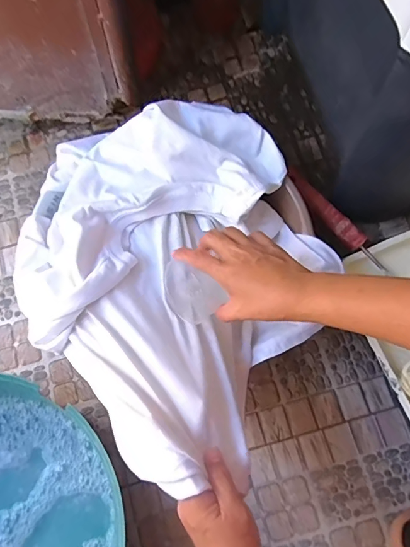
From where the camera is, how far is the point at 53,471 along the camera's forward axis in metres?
0.56

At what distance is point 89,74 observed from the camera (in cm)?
60.0

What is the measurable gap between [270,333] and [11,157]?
533mm

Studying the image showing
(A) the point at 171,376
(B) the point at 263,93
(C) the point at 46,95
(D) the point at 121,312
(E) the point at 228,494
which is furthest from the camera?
(B) the point at 263,93

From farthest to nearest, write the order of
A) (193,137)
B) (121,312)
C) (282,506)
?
1. (282,506)
2. (193,137)
3. (121,312)

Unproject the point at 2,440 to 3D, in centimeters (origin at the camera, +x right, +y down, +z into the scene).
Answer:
(-28.2, 23.2, 56.6)

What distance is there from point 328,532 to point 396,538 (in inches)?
3.28

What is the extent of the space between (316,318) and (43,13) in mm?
468

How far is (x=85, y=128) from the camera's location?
726 mm

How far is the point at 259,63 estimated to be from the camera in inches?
30.13

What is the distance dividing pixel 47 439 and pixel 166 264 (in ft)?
1.01

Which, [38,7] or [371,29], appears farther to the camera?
[38,7]

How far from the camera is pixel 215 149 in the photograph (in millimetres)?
521

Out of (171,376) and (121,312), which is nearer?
(171,376)

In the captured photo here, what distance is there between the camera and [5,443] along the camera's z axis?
0.56 m

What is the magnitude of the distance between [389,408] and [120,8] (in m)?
0.62

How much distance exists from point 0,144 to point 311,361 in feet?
2.05

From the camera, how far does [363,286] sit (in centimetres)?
34.8

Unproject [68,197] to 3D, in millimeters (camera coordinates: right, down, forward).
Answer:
(-164, -90, 503)

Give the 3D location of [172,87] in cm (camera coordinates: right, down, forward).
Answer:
(-5.8, -32.6, 75.2)

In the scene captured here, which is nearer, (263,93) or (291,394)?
(291,394)

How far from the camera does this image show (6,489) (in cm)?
54.6

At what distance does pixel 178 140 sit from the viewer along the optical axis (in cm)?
50.6
